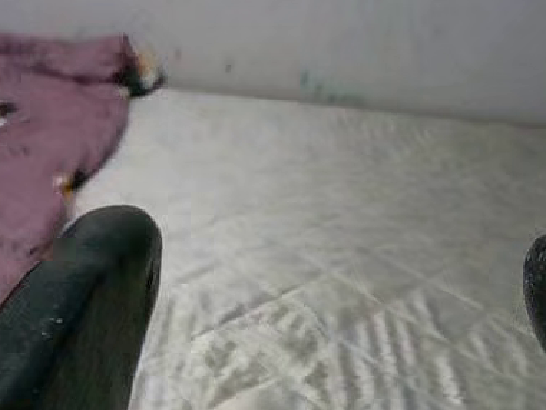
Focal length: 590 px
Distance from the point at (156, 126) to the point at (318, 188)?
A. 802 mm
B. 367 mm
B
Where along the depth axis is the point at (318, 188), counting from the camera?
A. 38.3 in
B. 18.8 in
A
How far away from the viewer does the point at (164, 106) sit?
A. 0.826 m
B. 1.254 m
B
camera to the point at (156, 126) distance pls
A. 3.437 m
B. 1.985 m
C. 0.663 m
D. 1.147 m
D
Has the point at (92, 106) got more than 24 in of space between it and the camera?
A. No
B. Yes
B
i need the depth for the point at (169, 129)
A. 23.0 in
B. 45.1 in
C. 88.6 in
B
